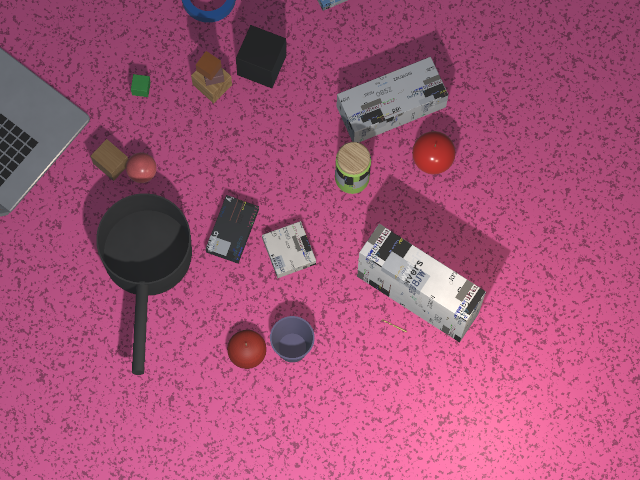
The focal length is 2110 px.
1. Between the block at 140,85 and the pot at 144,254, what's the distance (meters)? Tell me briefly.
approx 0.32 meters
2. The box at 392,100 is less than 5.9 meters from camera, true? Reply YES or NO.
YES
3. please estimate depth for the block at 140,85
Use meters. Tell me briefly.
3.94 meters, roughly.
4. How far is the spot at 26,144 from me, looking through this camera (meters)? Tell me briefly.
Depth: 3.93 meters.
5. Quick check: how far is the box at 392,100 from the ball at 141,167 (meters)? Tell me briefly.
roughly 0.48 meters
6. Give the depth of the spot at 138,337 relative to the camera. Use meters. Tell me briefly.
Estimated at 3.73 meters.
7. What's the distance to the spot at 39,389 from the camera position (meters)? Tell me briefly.
3.82 meters, roughly.
